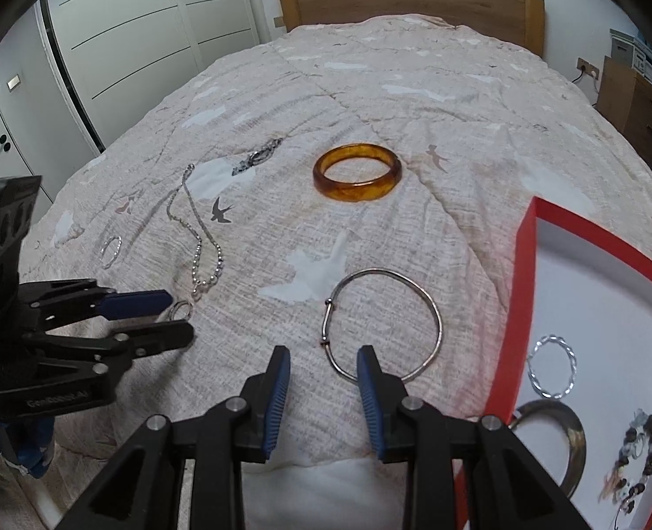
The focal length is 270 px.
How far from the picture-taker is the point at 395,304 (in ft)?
0.48

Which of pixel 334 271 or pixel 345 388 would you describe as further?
pixel 334 271

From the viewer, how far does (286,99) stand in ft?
1.23

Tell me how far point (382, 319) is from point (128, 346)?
13.8cm

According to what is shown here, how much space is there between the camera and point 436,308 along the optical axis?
0.463 ft

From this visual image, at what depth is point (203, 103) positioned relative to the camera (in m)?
0.49

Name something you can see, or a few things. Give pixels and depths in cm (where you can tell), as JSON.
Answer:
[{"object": "thin silver bangle", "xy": [384, 325]}, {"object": "dark bangle", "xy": [564, 443]}, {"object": "red jewelry box", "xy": [520, 294], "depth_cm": 12.0}, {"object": "amber bangle", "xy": [356, 172]}, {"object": "twisted silver hoop", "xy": [551, 372]}, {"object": "bead bracelet", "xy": [634, 457]}]

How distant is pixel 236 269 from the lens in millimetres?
177

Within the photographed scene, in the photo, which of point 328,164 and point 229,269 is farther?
point 328,164

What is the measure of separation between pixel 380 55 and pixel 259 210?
0.73 meters

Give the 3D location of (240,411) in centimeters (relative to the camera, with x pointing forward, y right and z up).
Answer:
(7.0, -2.6, -4.4)

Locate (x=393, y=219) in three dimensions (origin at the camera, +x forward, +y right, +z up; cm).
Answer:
(18.1, 4.7, 3.2)

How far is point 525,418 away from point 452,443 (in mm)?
86

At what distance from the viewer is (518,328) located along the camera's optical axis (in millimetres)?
108

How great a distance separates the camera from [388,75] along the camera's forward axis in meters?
0.44

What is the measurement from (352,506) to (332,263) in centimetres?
13.9

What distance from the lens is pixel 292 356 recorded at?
5.42 inches

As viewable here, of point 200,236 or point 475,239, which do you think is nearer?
point 475,239
